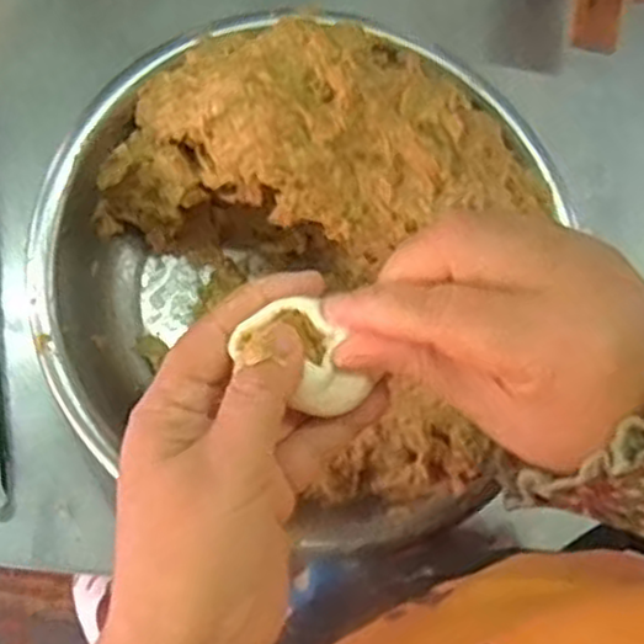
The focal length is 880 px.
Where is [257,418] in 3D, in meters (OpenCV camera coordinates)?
(-0.022, 0.031, 0.291)

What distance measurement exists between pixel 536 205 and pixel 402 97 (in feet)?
0.30

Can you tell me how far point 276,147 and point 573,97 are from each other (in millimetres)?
271

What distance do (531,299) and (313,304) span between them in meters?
0.07

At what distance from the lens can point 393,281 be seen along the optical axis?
296 millimetres

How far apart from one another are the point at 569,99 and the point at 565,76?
0.02 meters

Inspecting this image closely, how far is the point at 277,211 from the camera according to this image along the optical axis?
18.58 inches

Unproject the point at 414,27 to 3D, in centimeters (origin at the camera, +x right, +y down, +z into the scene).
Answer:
(5.9, -20.2, 61.8)

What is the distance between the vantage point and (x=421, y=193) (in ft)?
1.52

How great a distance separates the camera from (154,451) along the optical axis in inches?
11.47

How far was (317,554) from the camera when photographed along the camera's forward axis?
0.44m

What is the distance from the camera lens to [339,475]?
0.47 meters

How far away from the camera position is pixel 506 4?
0.65 metres

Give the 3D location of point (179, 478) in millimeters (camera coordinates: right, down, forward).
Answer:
(-47, 50, 282)

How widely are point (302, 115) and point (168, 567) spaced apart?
0.834ft

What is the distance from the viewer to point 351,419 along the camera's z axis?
33.6 centimetres

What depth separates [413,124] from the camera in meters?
0.46
